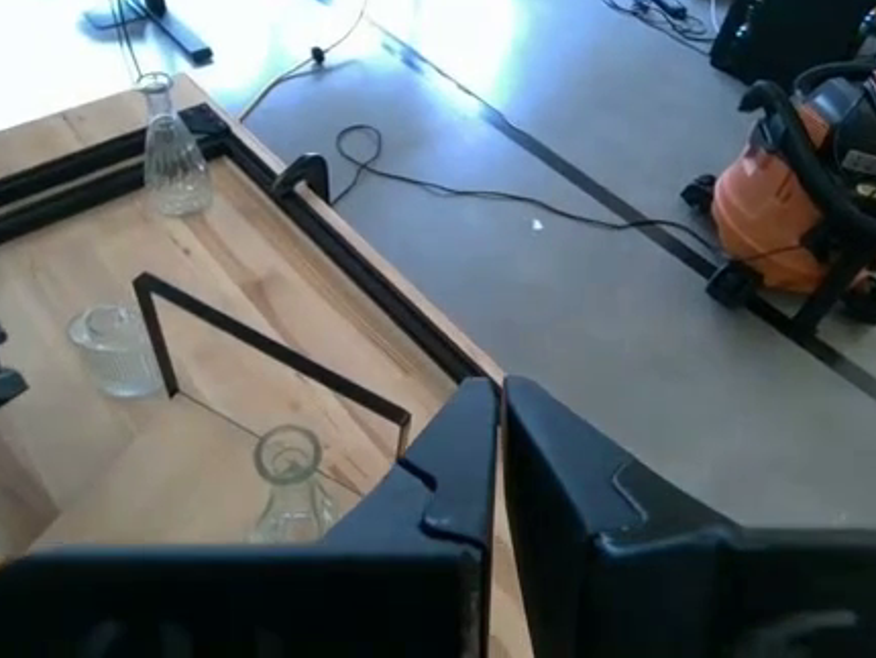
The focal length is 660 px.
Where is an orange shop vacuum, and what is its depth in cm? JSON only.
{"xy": [836, 196], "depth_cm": 154.7}
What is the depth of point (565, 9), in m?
3.086
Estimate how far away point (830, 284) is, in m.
1.717
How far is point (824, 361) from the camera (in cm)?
179.7
